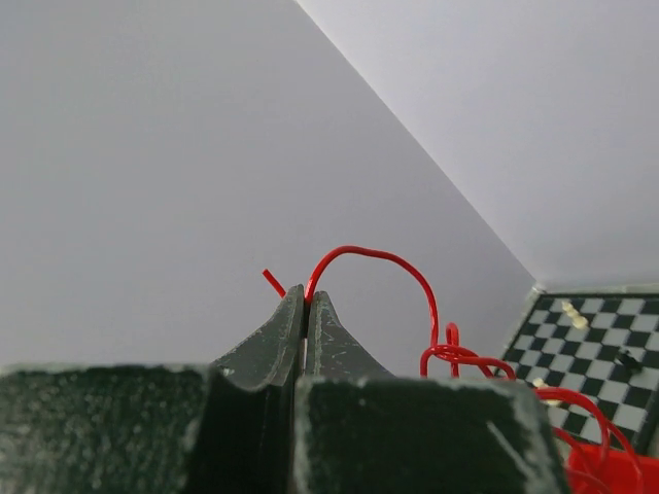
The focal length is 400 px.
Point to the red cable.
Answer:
(375, 254)

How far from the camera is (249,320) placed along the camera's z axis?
2.288ft

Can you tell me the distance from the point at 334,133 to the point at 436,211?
289 mm

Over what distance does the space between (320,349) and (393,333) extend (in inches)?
29.79

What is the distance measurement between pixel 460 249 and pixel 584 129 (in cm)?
34.6

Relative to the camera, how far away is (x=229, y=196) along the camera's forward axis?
70.5 centimetres

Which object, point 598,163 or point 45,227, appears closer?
point 45,227

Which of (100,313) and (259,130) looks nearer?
(100,313)

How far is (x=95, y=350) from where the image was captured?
597 millimetres

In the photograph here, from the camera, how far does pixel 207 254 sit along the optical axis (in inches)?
26.66

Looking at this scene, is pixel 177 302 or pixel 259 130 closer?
pixel 177 302

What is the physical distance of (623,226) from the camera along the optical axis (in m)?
0.753

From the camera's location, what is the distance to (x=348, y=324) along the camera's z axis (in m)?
0.781

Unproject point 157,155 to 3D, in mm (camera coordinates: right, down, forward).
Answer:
(-282, -155, 661)

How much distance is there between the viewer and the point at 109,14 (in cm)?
65.3

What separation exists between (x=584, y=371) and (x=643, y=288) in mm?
218

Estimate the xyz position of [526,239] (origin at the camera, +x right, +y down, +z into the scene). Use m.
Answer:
(0.459, -0.024, 0.927)

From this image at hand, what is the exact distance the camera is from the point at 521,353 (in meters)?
0.842
